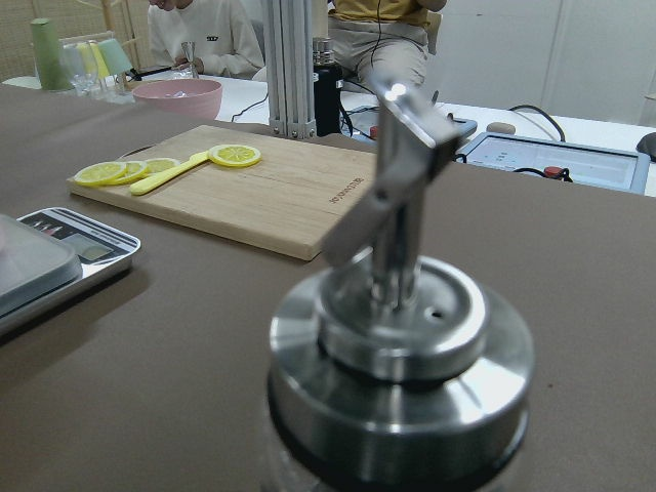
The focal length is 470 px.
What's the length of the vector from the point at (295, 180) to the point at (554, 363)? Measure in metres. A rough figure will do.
0.33m

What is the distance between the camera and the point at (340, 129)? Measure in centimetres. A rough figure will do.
83cm

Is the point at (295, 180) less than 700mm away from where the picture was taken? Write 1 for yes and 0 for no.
1

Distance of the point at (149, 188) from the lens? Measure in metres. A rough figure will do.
0.51m

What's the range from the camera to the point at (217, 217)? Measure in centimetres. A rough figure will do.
46cm

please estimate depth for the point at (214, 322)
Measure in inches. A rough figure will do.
14in

